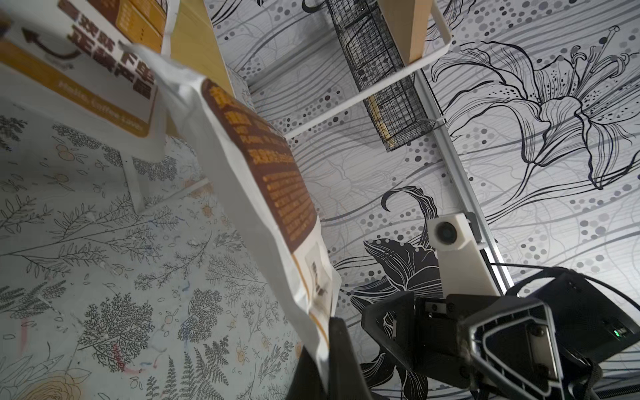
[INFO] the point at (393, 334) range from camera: 21.2 centimetres
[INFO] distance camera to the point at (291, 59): 69.0 centimetres
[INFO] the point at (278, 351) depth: 40.4 centimetres
